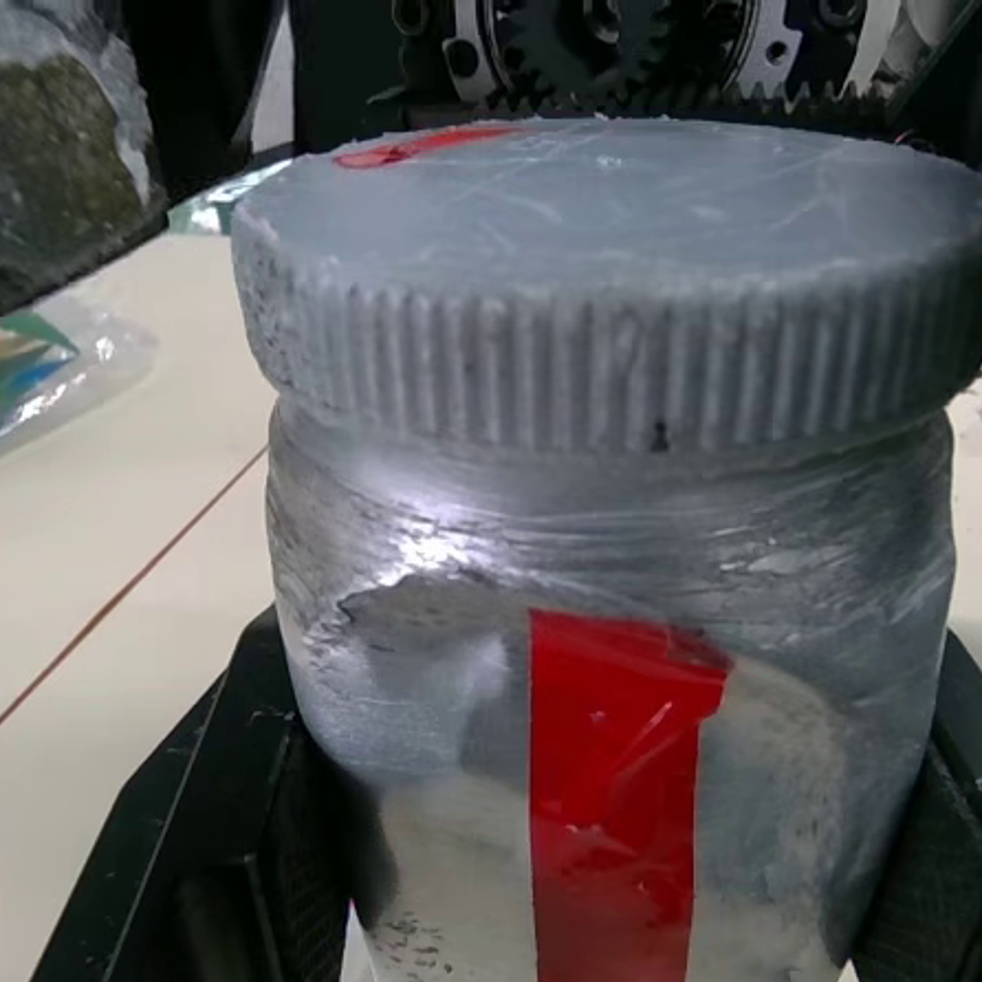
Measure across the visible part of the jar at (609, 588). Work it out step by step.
True size ≈ 4.7 cm
Edge pixels: (276, 588), (950, 588)
Size in the image = 950 - 276 = 674 px
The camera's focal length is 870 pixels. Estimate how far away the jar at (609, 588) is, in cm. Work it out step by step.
Depth = focal length · true size / size in the image = 870 · 4.7 / 674 = 6.1 cm
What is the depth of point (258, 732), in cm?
6.6
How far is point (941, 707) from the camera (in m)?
0.07
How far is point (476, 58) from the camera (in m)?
0.09
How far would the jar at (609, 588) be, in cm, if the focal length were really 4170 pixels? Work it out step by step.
Depth = focal length · true size / size in the image = 4170 · 4.7 / 674 = 29.1 cm
